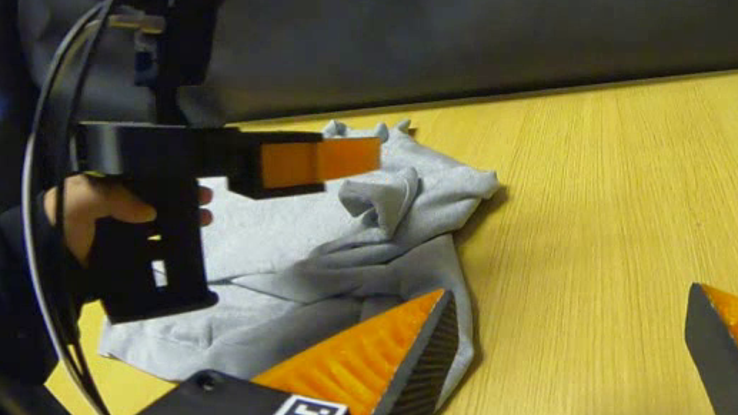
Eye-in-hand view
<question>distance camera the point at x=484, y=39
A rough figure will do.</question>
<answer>About 0.59m.</answer>
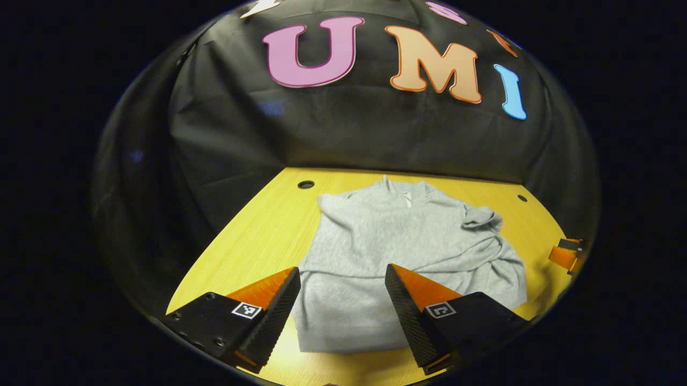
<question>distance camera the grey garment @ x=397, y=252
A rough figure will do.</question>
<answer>About 0.25m.</answer>
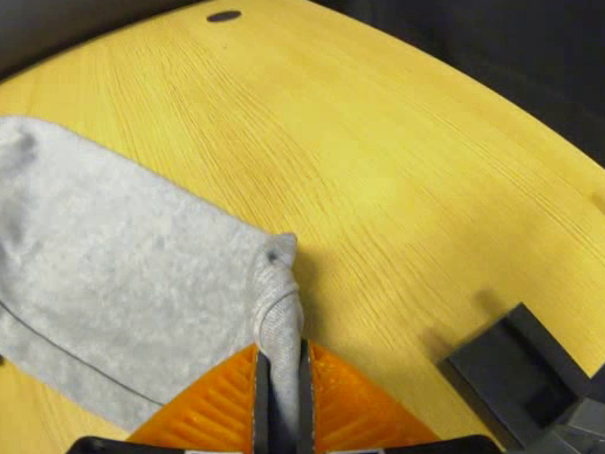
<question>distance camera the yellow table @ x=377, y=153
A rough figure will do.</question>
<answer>About 0.28m.</answer>
